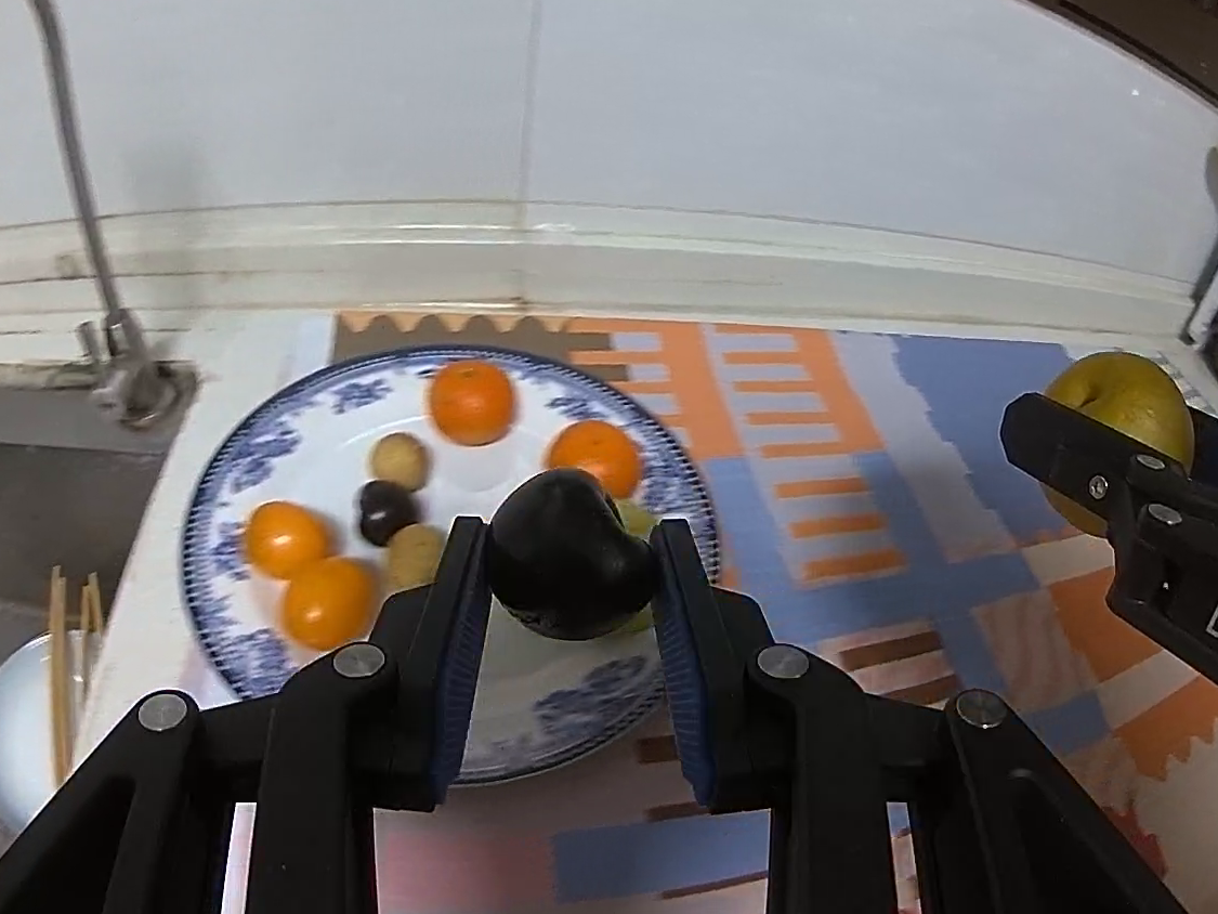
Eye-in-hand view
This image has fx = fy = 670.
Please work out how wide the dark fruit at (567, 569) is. about 25 mm
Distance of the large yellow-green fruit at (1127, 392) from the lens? about 119 mm
